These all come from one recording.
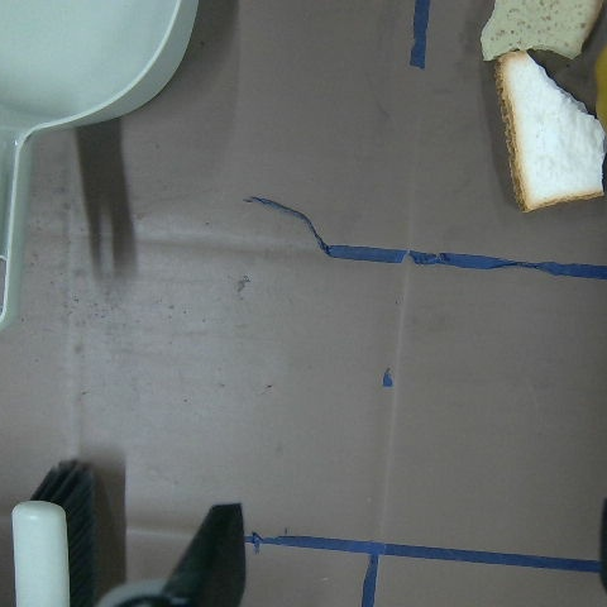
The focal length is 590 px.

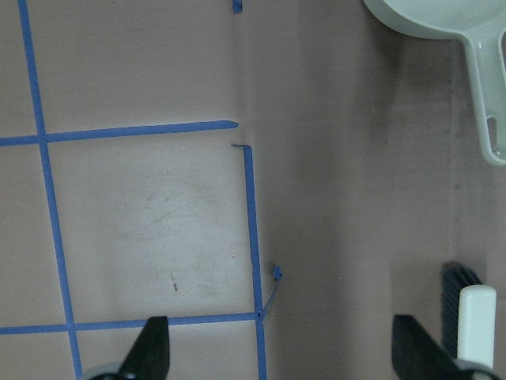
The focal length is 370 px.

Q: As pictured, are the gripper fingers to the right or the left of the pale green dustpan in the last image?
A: Left
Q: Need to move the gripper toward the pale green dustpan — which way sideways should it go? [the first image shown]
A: Left
